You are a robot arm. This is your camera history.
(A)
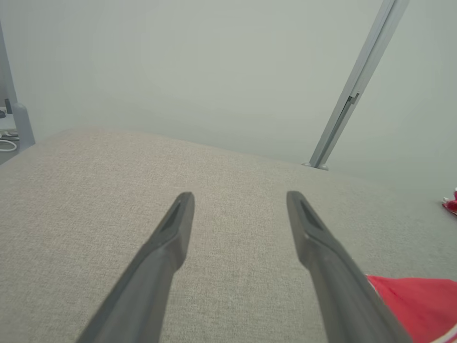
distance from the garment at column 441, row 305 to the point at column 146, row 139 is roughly 49.9 cm
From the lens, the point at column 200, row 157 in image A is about 44.5 cm away.
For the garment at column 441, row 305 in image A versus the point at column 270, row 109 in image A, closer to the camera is the garment at column 441, row 305 in image A.
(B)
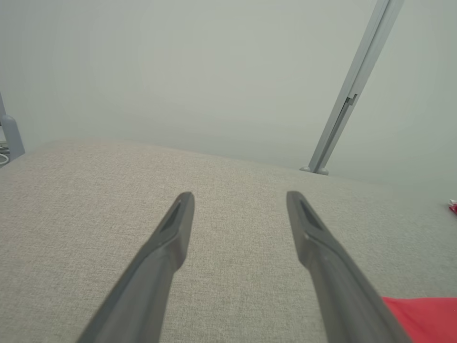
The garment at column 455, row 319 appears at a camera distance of 21.6 cm.
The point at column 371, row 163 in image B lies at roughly 80.6 cm from the camera.
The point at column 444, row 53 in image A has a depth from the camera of 61.2 cm.
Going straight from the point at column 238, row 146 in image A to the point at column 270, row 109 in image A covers 16.1 cm.
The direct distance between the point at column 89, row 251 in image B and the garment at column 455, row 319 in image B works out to 37.7 cm.
